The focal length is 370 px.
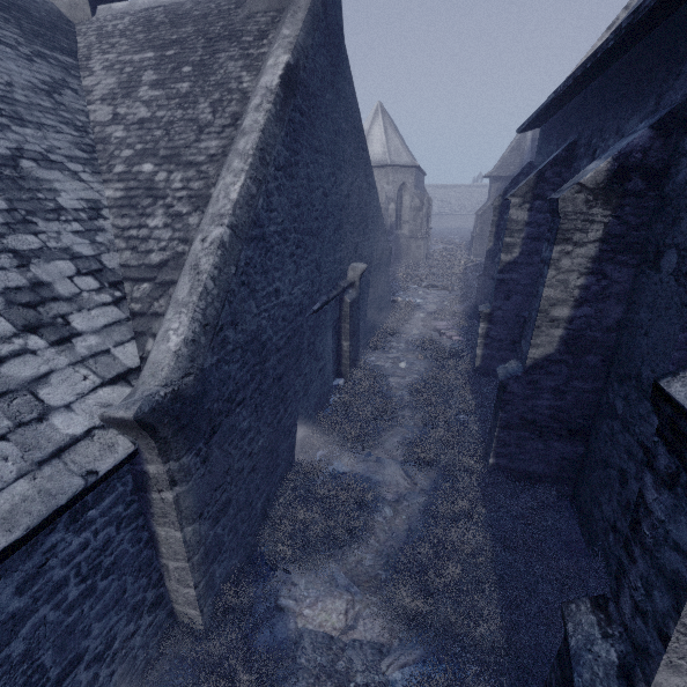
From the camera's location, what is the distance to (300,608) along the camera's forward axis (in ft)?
15.4

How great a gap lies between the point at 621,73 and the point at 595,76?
1.15 metres

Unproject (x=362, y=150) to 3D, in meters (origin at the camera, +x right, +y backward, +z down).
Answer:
(0.55, -10.53, -5.41)

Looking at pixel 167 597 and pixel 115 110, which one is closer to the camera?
pixel 167 597

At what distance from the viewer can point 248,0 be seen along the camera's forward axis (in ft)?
23.6

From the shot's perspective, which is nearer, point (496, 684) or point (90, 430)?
point (90, 430)

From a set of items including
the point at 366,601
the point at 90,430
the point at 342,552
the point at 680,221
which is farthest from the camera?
the point at 342,552

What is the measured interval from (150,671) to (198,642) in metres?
0.49

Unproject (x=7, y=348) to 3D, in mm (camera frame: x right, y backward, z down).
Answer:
(-2855, -3226, 47)

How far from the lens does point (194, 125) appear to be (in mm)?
5854

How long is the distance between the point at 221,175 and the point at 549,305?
4981 mm

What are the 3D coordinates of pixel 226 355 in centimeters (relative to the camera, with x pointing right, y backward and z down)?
(-136, -435, 14)

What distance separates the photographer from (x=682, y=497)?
188 cm

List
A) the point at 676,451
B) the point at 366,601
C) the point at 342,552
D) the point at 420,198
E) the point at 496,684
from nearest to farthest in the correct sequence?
the point at 676,451
the point at 496,684
the point at 366,601
the point at 342,552
the point at 420,198

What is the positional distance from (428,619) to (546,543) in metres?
2.43

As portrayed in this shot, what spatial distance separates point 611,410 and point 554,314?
1.59m

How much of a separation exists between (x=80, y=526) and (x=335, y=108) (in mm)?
8780

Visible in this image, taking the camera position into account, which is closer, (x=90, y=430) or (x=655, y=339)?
(x=90, y=430)

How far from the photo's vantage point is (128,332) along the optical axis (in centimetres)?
419

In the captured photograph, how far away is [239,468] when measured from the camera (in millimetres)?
4888

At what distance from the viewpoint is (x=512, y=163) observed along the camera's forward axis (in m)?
31.1

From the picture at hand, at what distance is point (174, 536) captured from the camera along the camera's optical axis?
3.84 m

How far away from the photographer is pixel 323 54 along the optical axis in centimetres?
732
